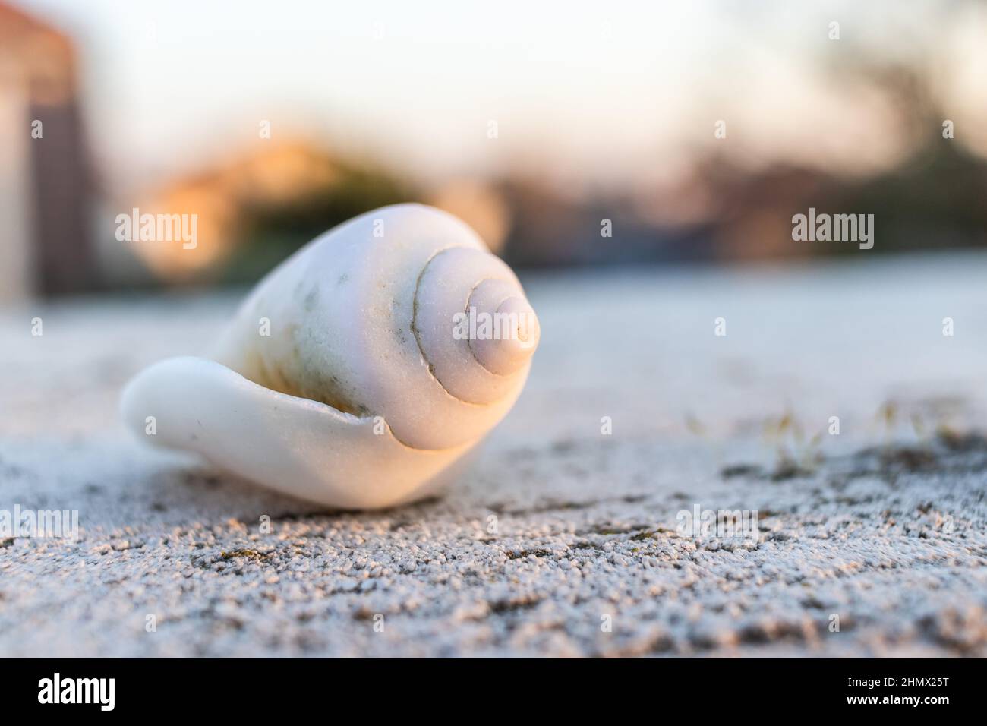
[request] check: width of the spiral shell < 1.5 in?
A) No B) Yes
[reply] B)
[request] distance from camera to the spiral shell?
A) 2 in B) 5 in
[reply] B)
